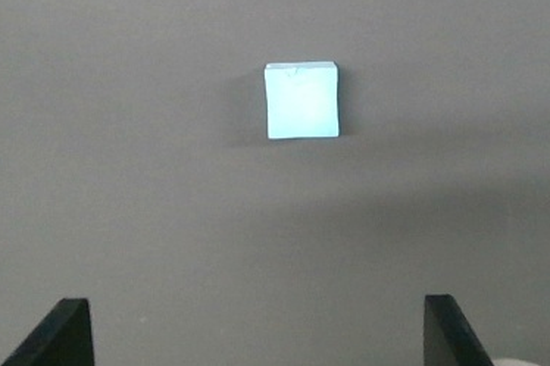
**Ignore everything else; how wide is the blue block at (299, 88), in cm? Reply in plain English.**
The real width of the blue block at (299, 88) is roughly 5.7 centimeters.

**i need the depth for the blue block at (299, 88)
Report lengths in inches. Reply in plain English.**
The camera is separated from the blue block at (299, 88) by 19.0 inches.

